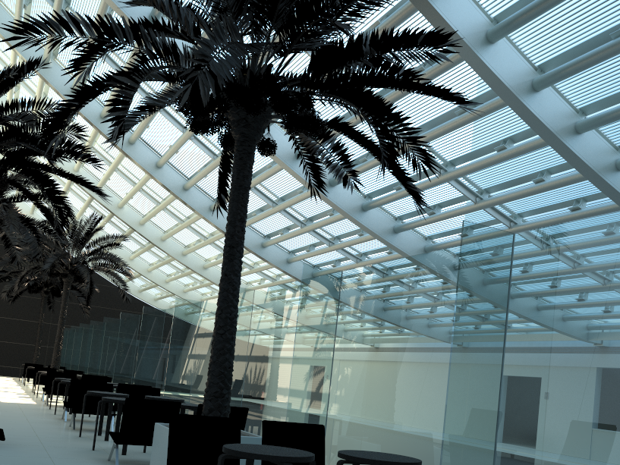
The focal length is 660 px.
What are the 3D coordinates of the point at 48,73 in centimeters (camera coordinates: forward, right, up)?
(1870, -696, 413)

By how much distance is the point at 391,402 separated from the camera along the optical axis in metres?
6.29

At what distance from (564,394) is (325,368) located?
348 centimetres

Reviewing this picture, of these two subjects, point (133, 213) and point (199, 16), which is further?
point (133, 213)

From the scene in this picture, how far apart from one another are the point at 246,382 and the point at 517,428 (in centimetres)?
580

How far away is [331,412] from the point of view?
7335 mm

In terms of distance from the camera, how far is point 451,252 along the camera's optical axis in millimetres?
5956

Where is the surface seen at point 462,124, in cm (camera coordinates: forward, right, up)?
(1095, 245, 171)

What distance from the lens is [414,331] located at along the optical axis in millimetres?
6206

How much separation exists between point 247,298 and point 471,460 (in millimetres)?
5913

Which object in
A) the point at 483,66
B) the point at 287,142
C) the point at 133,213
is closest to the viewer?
the point at 483,66

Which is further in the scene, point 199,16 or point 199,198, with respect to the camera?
point 199,198

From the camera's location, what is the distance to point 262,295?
9968mm

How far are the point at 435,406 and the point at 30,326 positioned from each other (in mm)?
33039

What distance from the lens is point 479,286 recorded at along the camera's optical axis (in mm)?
5046

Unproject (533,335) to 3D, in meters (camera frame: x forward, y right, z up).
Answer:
(4.82, 1.66, -0.76)

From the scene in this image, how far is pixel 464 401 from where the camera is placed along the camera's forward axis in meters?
4.83

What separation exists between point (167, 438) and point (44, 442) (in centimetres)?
369

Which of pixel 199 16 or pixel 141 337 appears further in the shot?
pixel 141 337

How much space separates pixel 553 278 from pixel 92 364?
2036cm

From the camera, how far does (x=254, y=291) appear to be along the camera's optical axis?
10.3m

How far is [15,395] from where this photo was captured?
1952 centimetres

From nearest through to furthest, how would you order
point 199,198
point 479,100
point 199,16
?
point 199,16 → point 479,100 → point 199,198
